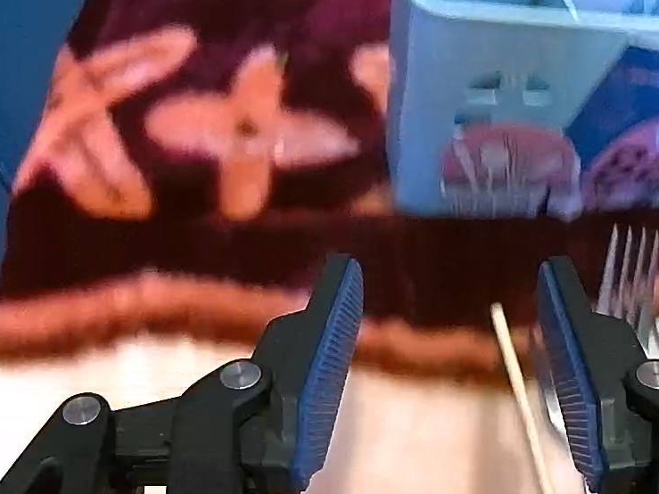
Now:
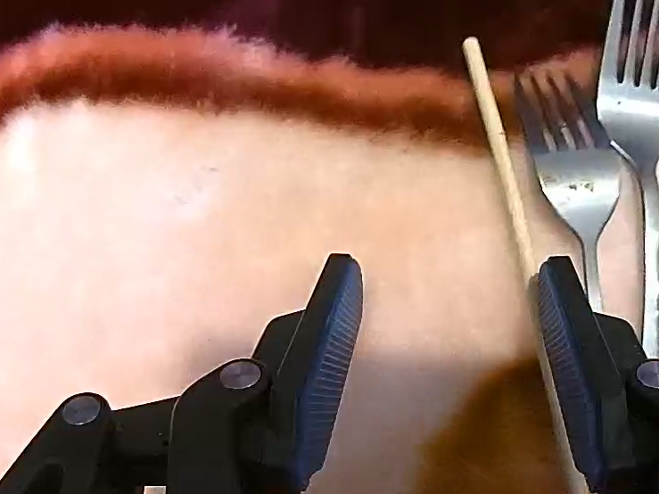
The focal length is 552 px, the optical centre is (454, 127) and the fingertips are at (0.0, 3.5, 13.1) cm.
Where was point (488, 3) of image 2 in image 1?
[510, 275]
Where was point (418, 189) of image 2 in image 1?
[458, 422]
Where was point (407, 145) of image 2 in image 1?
[452, 392]
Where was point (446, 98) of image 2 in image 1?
[480, 354]
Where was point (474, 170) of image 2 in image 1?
[501, 406]
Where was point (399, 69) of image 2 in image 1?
[444, 331]
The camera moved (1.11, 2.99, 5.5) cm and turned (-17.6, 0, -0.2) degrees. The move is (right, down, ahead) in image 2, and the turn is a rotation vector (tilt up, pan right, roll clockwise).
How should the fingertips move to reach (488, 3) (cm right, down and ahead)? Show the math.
Same point in image 1: (510, 275)
Lens distortion: too large to triangulate
Estimated depth: about 17.1 cm
Right of the camera = (x - centre x) * depth / focal length = (488 - 454) * 17.1 / 552 = 1.1 cm
Down from the camera = (y - centre y) * depth / focal length = (3 - 127) * 17.1 / 552 = -3.8 cm
From the fingertips = (right, down, depth) - fingertips = (1.1, -3.8, 17.1) - (0.0, 3.5, 13.1) = (1.1, -7.3, 4.0) cm
If I closed now, would that point be between the fingertips? no
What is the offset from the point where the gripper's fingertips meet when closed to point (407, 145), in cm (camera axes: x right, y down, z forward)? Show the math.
Same point in image 1: (452, 392)
Lens distortion: too large to triangulate
Estimated depth: about 14.5 cm
Right of the camera = (x - centre x) * depth / focal length = (407 - 454) * 14.5 / 552 = -1.2 cm
Down from the camera = (y - centre y) * depth / focal length = (145 - 127) * 14.5 / 552 = 0.5 cm
From the fingertips = (right, down, depth) - fingertips = (-1.2, 0.5, 14.5) - (0.0, 3.5, 13.1) = (-1.2, -3.0, 1.4) cm
If I closed now, would that point be between the fingertips? no
